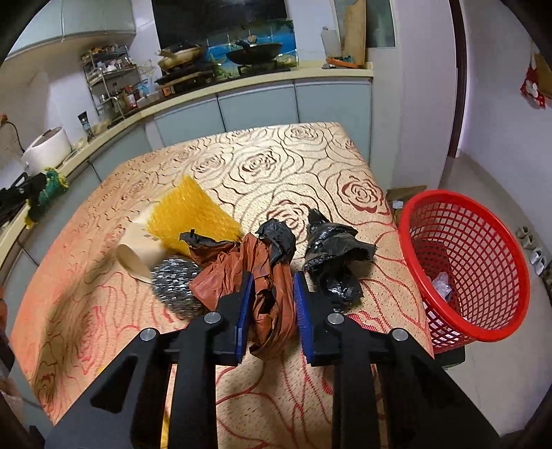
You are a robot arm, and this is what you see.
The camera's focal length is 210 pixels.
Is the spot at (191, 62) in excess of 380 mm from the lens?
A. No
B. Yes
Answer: B.
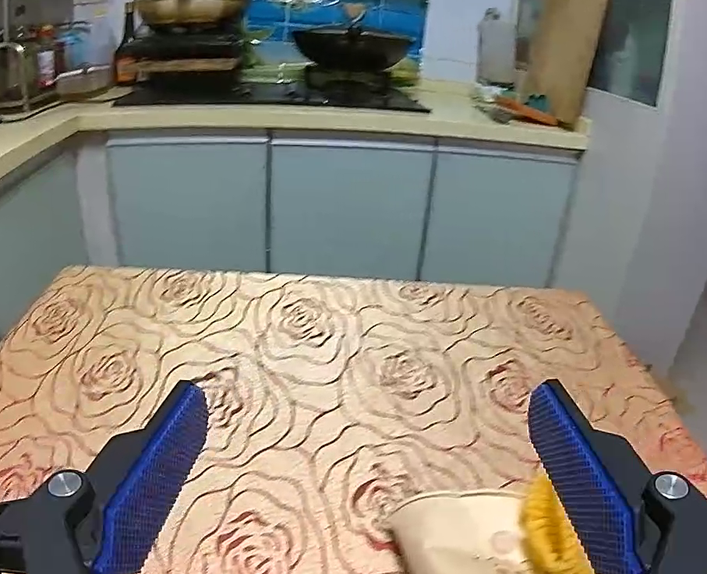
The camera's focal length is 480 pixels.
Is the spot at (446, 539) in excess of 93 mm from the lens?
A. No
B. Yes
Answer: B.
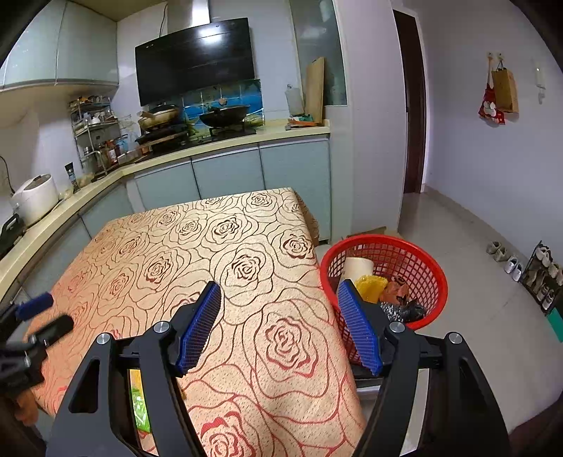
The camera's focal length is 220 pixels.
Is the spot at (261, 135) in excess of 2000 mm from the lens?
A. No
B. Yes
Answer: A.
